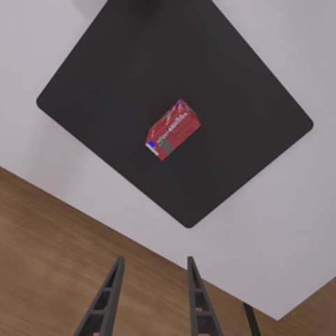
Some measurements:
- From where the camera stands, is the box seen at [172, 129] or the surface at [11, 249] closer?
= box seen at [172, 129]
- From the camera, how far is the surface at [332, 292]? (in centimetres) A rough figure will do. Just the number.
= 159
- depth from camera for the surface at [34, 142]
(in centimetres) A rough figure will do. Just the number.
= 44
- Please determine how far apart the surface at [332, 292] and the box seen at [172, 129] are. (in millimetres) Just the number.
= 1813
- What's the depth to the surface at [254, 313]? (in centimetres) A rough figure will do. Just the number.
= 167
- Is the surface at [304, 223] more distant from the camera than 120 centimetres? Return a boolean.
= False
